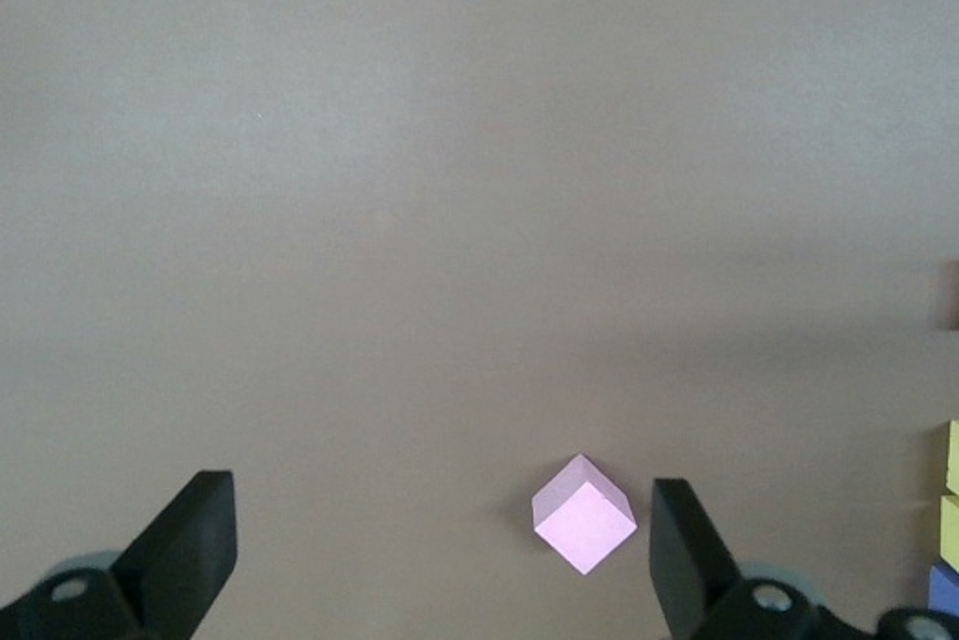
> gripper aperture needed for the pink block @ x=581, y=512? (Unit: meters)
0.077
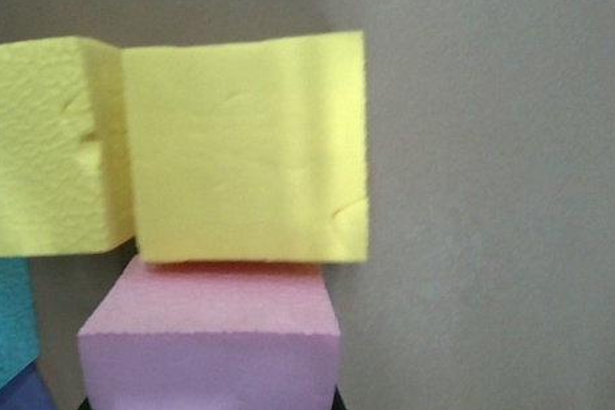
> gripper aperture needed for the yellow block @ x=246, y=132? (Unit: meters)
0.061
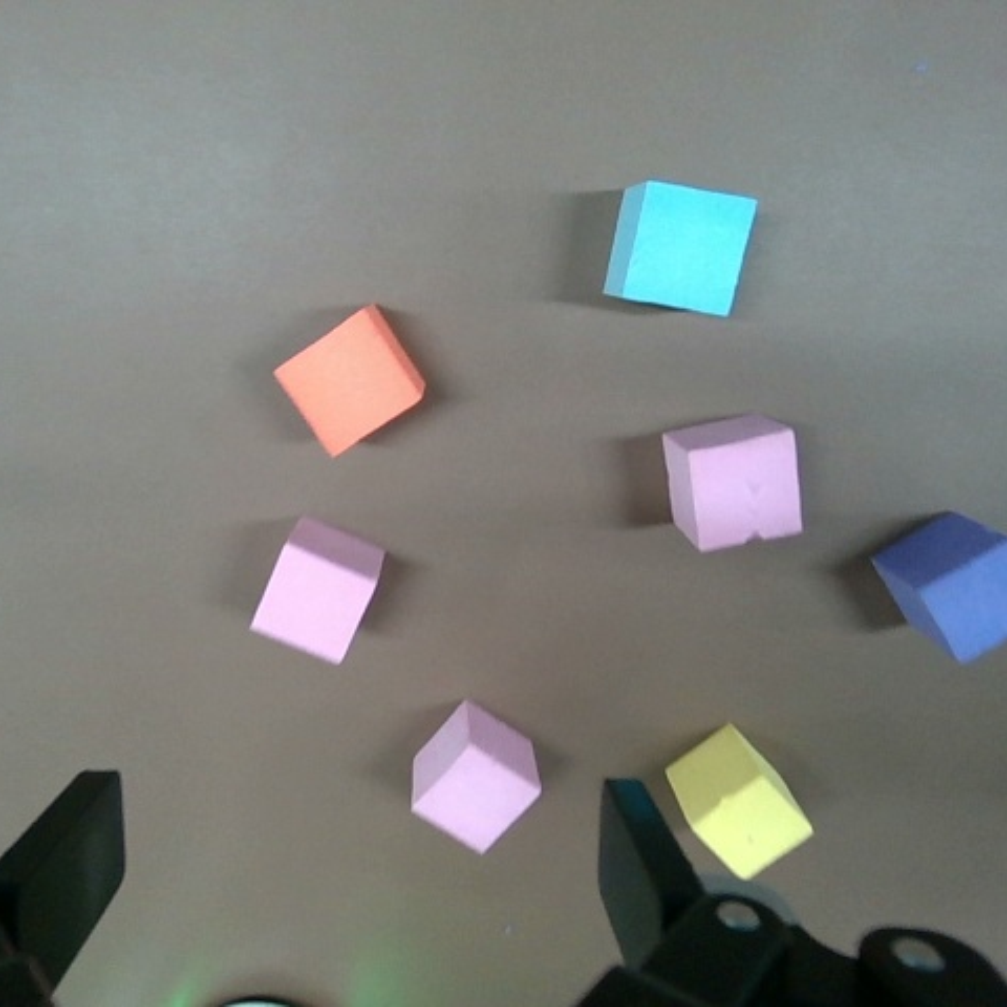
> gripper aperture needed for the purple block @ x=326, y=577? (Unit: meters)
0.061
